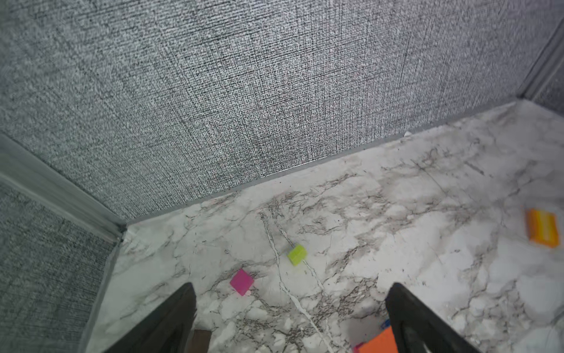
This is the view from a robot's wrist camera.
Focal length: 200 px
Which way would a fan aimed from the orange block at (384,341) at the magenta cube at (241,282) push the air, right or left as seen by the camera?
(A) right
(B) left
=> (B) left
If you stuck a marker halfway between the magenta cube at (241,282) and the orange block at (384,341), which side of the marker would the orange block at (384,341) be on, right or left?
(A) left
(B) right
=> (B) right
With view-space z negative in front of the camera, would the orange block at (384,341) or the magenta cube at (241,282) have a z of smaller magnitude? Choose the orange block at (384,341) or the magenta cube at (241,282).
(A) the orange block
(B) the magenta cube
=> (A) the orange block
